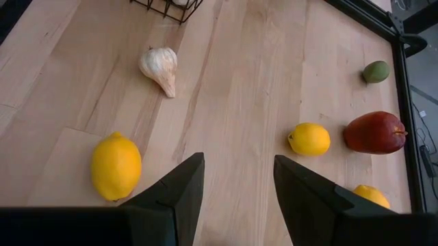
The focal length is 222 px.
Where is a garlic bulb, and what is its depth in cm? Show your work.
Pixel: (159, 66)
Endpoints: (142, 73), (175, 73)
Span in pixels = 175 − 142 = 33 px
Actual span ≈ 4.1 cm
Depth = focal length × actual span ÷ span in pixels = 222 × 4.1 ÷ 33 = 27.6 cm
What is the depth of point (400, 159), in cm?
48.5
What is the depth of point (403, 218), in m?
0.040
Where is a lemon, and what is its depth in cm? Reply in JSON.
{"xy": [116, 166], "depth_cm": 21.6}
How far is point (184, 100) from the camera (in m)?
0.316
